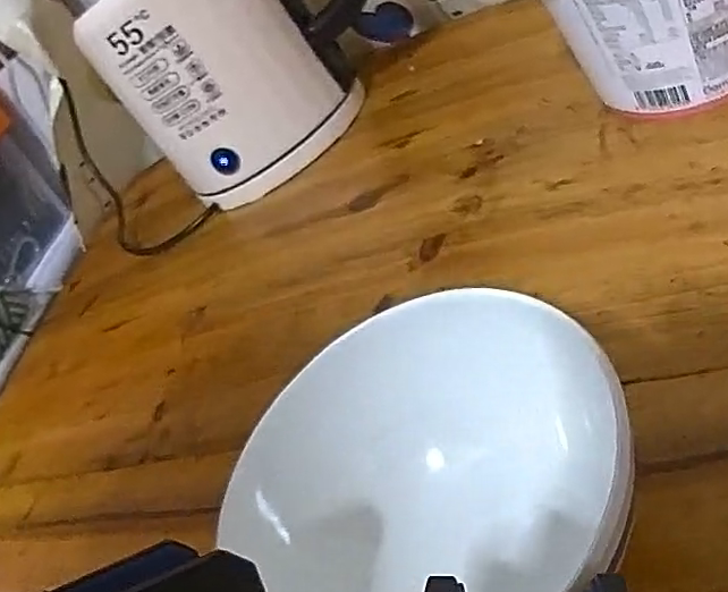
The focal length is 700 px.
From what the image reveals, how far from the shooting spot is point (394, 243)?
1.122ft

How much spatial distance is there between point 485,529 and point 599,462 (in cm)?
4.0

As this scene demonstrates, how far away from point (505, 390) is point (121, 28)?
355mm

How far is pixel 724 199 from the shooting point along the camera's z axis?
0.799ft

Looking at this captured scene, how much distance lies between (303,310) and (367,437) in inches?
6.21

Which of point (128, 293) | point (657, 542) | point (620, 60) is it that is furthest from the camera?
point (128, 293)

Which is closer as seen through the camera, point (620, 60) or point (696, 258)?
point (696, 258)

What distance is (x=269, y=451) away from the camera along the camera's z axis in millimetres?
193

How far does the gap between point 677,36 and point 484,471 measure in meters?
0.206

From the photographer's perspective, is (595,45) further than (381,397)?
Yes

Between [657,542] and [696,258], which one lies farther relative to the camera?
[696,258]

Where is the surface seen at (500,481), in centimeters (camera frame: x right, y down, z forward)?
(3.4, 4.7, 17.1)

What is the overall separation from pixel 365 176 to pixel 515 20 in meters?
0.176

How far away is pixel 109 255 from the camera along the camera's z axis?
594 mm

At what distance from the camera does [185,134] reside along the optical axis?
453 millimetres

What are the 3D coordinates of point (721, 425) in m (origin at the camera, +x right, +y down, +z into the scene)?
(0.104, 0.036, 0.182)

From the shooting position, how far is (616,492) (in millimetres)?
124

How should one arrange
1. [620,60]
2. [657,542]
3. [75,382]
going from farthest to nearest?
1. [75,382]
2. [620,60]
3. [657,542]

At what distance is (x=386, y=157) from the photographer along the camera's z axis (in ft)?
1.357

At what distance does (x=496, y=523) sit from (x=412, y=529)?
2.7 centimetres

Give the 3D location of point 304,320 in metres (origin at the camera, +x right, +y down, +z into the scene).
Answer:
(-0.029, 0.011, 0.341)

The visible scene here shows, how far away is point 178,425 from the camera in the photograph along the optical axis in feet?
1.129

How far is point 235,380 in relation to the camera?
340 millimetres
